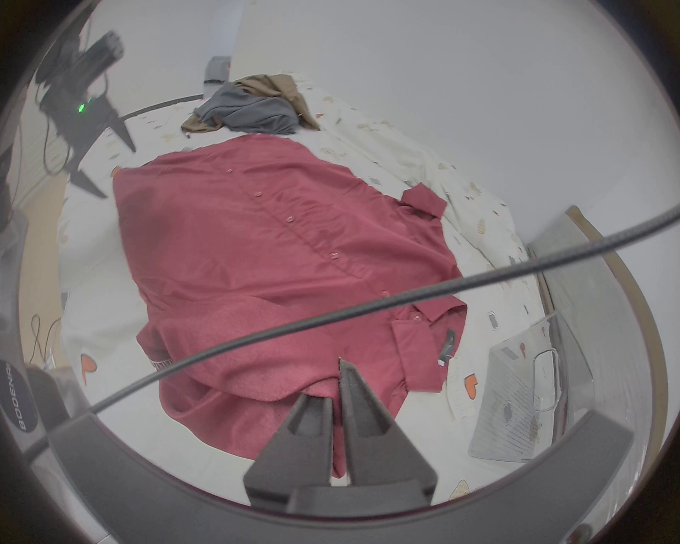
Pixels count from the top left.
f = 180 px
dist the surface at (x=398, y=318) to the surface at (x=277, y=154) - 436 mm
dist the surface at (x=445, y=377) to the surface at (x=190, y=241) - 396 mm
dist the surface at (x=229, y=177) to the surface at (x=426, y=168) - 569 mm
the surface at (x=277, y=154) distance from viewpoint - 378 mm
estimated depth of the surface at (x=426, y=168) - 521 mm
